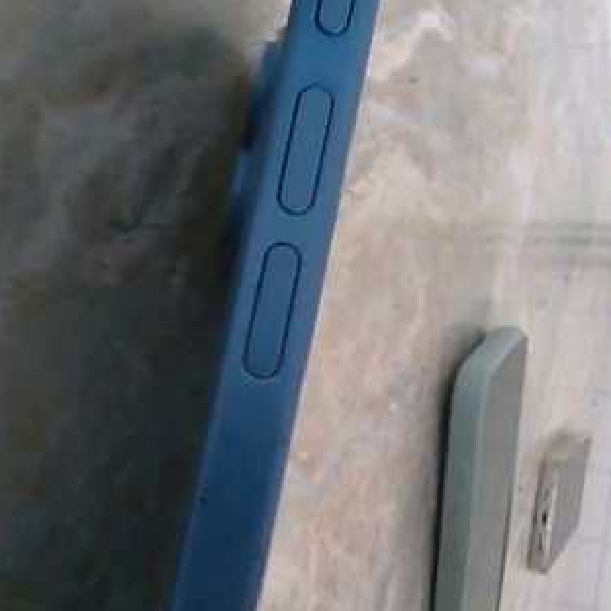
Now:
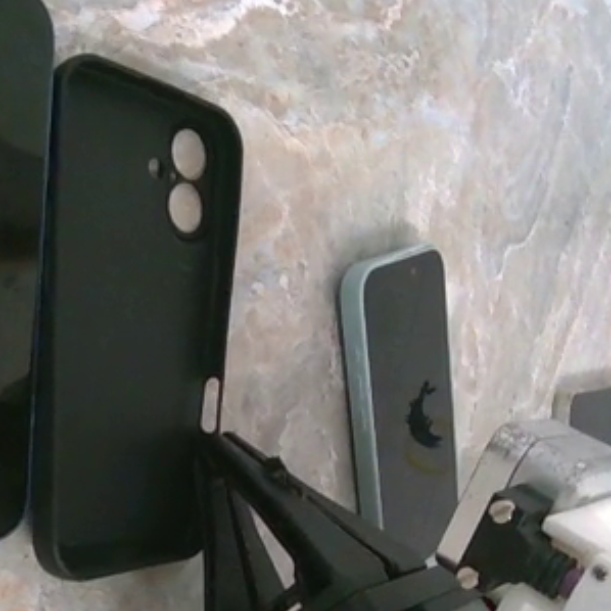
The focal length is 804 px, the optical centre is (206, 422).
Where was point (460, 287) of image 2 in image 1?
hidden
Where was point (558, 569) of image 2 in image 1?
moved
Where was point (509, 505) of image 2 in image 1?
moved
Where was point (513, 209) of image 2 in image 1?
[544, 269]
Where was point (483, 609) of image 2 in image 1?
moved
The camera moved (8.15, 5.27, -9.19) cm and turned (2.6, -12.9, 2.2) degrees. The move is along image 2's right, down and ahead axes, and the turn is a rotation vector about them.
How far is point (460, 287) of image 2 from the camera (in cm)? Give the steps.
In image 1: hidden, so can't triangulate
Estimated depth ~ 41.3 cm
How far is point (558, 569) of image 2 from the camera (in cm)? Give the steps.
In image 1: it moved, so can't triangulate
Estimated depth ~ 18.4 cm
